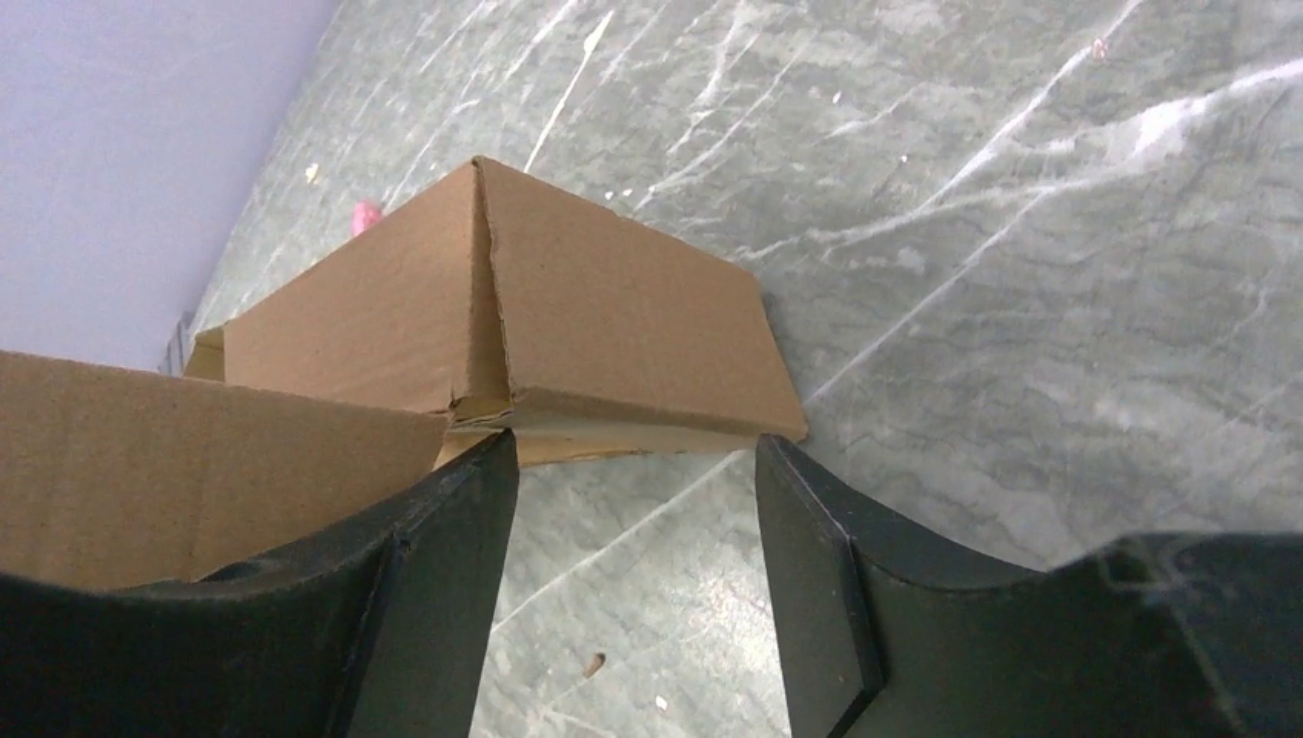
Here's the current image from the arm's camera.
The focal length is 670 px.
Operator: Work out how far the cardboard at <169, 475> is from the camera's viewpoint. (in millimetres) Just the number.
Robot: 95
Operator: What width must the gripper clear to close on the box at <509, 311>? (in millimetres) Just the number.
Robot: 56
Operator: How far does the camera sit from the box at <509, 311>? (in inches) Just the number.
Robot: 5.0
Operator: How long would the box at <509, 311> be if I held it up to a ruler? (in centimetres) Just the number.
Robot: 13.4
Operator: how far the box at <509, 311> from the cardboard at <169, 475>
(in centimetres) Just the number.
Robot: 5.9
